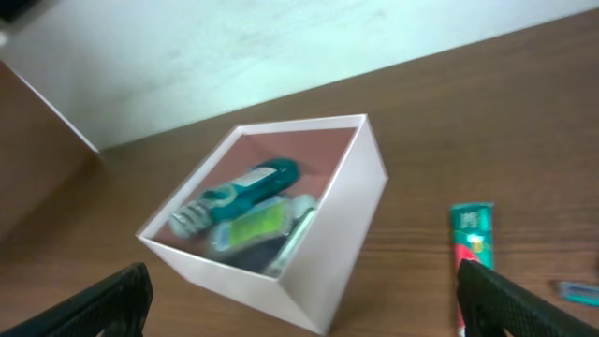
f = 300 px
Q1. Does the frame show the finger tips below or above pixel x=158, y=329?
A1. In the frame, the finger tips are above pixel x=158, y=329.

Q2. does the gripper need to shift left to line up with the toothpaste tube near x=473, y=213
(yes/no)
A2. No

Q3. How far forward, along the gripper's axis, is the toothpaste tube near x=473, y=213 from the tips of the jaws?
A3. Roughly 15.4 cm ahead of the tips.

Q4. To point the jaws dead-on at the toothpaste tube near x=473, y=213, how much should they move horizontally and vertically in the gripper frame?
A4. The gripper should go 15.4 cm to the right and 7.6 cm down.

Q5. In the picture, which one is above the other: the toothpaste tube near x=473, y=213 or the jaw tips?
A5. In the picture, the toothpaste tube near x=473, y=213 is above the jaw tips.

